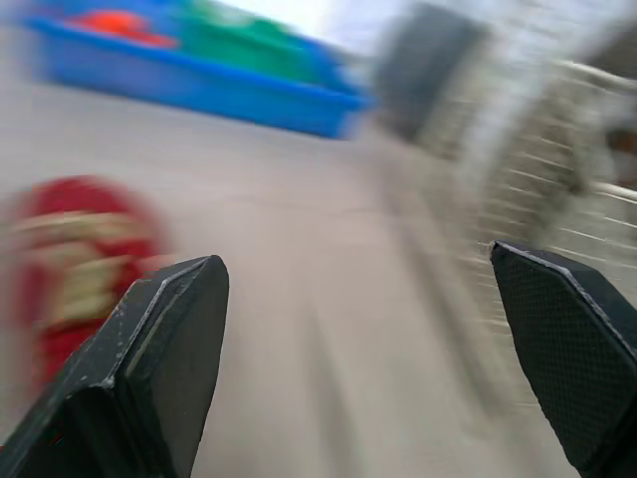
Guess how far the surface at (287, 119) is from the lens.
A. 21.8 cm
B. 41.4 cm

B

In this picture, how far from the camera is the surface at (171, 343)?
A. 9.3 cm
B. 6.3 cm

B

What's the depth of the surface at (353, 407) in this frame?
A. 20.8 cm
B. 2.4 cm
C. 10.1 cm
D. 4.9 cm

A

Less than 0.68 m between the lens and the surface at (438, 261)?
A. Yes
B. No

A

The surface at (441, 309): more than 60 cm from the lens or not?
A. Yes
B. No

B

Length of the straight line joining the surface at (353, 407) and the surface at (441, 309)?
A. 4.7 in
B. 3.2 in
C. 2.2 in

A

